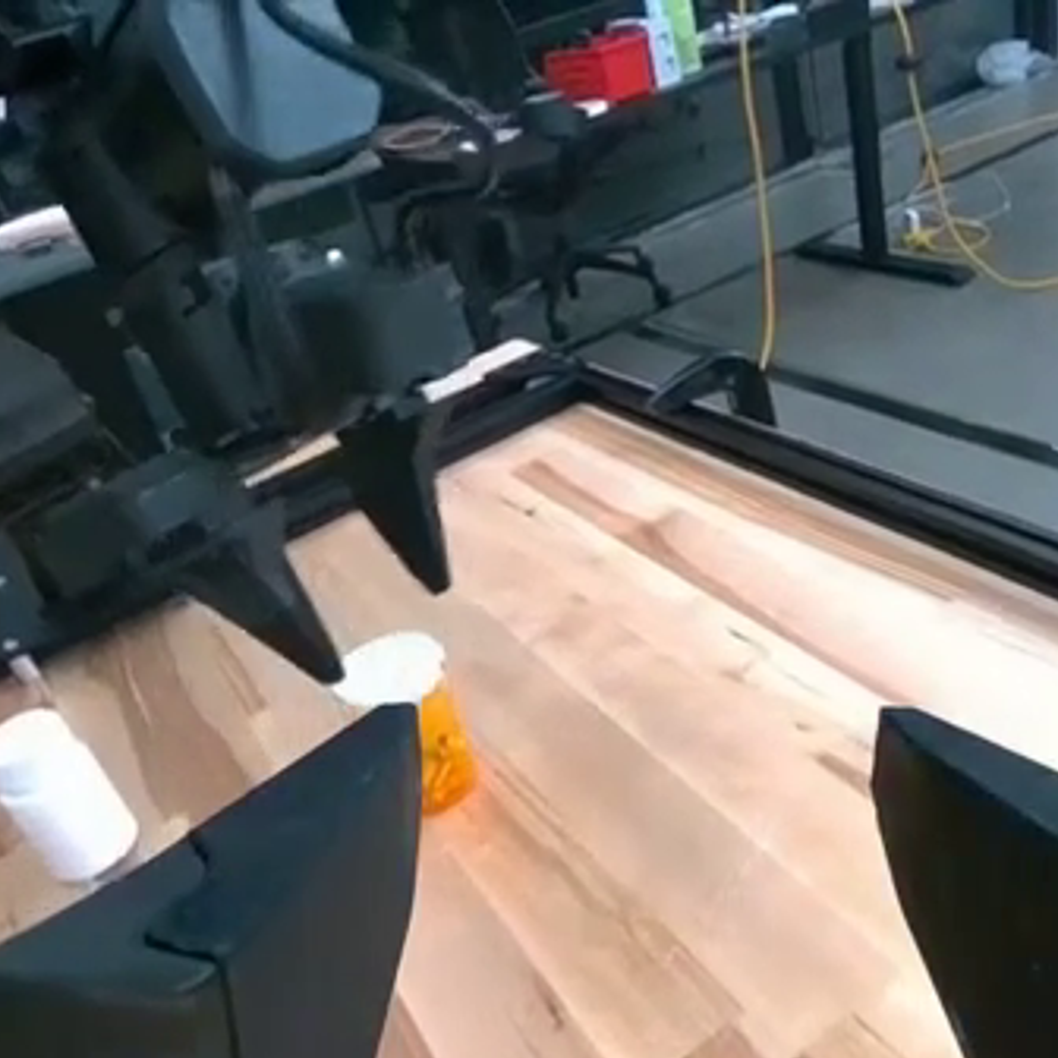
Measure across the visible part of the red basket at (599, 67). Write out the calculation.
Physical size ≈ 26.1 cm
Edges: (547, 83), (651, 57)
Size in pixels = sqrt((651 - 547)^2 + (83 - 57)^2) = 107 px
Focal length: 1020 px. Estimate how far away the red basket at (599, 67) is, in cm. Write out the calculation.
Depth = focal length * physical size / size in pixels = 1020 * 26.1 / 107 = 248.8 cm
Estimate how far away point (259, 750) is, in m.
0.499
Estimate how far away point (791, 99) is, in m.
3.971
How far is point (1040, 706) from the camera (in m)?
0.398
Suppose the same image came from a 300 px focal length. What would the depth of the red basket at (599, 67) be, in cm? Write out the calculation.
Depth = focal length * physical size / size in pixels = 300 * 26.1 / 107 = 73.2 cm
